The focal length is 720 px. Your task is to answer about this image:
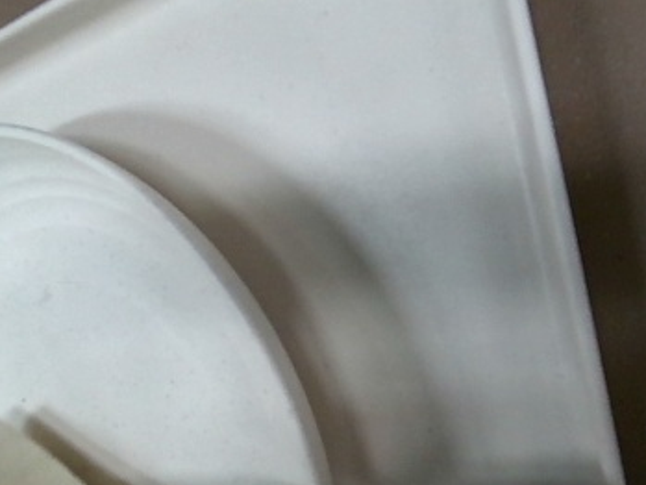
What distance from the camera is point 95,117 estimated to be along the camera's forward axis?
0.200 meters

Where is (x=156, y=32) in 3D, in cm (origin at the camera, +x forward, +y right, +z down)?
(18.6, -4.2, -5.3)

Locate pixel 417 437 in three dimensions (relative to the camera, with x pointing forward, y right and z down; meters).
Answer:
(0.161, 0.022, 0.045)

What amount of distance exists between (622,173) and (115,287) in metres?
0.126

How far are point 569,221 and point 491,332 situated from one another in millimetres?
29

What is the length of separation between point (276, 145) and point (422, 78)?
0.128 feet

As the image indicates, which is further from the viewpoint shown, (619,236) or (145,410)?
(145,410)

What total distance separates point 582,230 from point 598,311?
1.7 cm

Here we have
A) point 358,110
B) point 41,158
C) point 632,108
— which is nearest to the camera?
point 632,108

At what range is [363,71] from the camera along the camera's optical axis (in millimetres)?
157

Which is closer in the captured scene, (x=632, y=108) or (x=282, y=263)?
(x=632, y=108)

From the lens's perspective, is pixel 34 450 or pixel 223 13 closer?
pixel 223 13

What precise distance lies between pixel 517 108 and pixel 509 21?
1.6cm

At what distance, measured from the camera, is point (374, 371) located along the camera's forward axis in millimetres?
165

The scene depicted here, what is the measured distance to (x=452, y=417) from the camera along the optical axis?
6.14 inches

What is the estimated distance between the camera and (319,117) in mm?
164

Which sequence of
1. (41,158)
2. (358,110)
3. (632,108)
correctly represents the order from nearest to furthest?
(632,108)
(358,110)
(41,158)

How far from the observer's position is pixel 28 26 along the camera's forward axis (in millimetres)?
198

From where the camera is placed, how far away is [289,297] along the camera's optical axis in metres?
0.174

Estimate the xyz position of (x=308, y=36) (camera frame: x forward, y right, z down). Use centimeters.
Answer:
(16.3, -0.3, -4.6)

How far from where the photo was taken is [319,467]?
15.2 cm

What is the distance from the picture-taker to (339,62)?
0.160 m

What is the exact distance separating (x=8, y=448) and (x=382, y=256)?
0.400 ft
